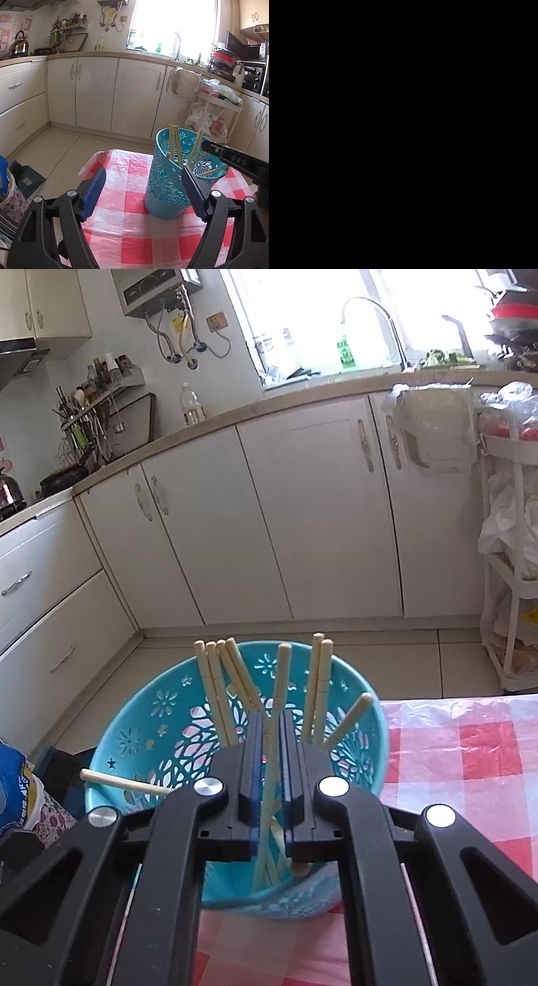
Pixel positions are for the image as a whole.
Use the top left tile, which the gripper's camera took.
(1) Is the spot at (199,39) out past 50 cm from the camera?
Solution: yes
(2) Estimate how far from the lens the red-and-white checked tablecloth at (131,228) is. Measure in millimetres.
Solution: 196
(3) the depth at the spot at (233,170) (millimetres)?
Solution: 365
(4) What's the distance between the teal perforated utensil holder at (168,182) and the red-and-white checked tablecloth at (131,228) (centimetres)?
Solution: 12.9
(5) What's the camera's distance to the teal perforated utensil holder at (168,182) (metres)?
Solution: 0.163
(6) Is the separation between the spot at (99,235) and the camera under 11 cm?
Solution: no
